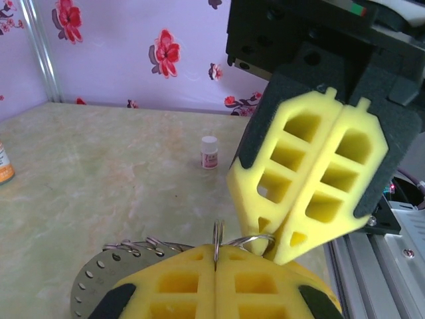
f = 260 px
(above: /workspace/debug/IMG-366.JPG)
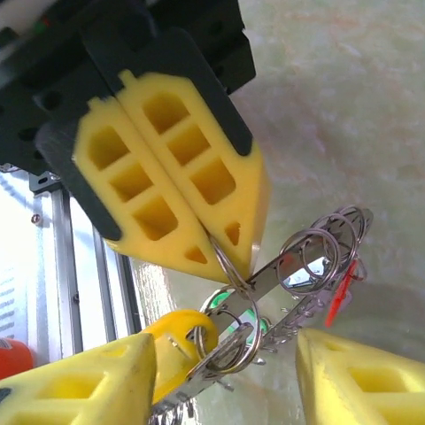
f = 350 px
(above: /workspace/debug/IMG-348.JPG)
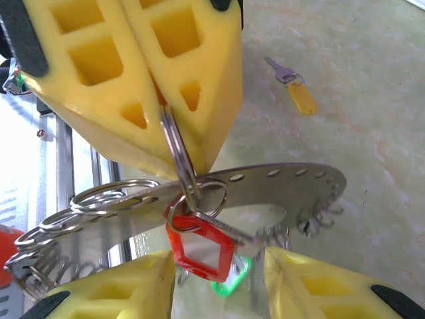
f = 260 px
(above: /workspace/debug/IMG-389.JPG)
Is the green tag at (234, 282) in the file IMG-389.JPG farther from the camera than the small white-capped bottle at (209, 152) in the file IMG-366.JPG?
nope
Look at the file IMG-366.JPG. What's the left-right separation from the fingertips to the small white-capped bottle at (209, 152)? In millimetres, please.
left by 13mm
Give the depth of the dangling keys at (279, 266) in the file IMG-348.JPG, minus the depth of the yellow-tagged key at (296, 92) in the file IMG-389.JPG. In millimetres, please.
-201mm
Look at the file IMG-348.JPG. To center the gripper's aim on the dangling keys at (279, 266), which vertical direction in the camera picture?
up
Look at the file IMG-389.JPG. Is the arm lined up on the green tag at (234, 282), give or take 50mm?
nope
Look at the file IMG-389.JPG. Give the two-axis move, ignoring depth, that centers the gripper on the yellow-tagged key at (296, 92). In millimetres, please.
right by 98mm; up by 16mm
